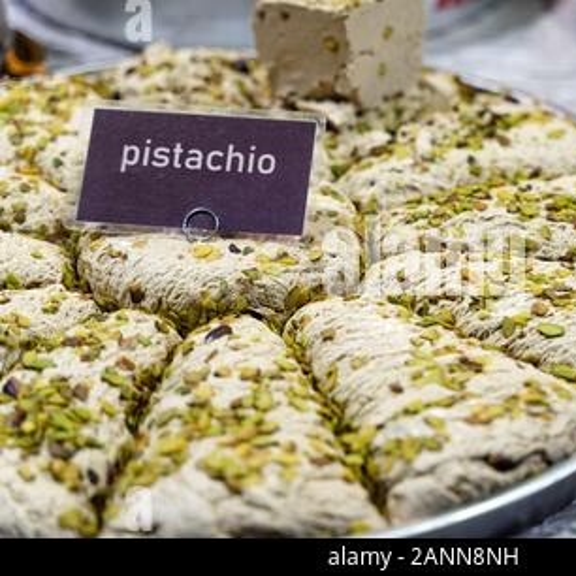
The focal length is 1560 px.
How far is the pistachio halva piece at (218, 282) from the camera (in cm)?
62.1
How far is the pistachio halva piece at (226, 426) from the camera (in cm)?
53.5
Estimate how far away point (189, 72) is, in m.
0.746
